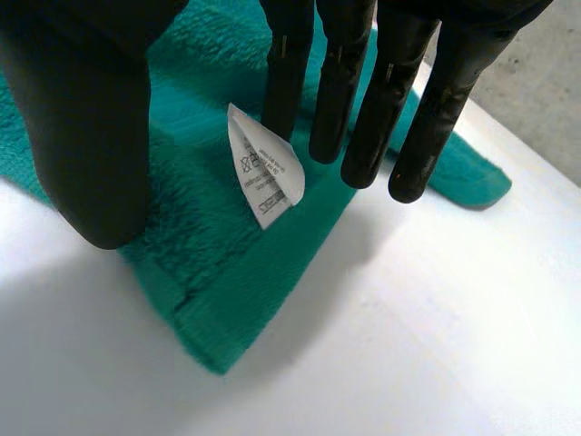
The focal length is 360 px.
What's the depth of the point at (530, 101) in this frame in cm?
Depth: 53.7 centimeters.
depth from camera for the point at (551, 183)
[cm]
I'd estimate 48.8 centimeters.
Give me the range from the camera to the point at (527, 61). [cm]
About 52.6 centimeters.
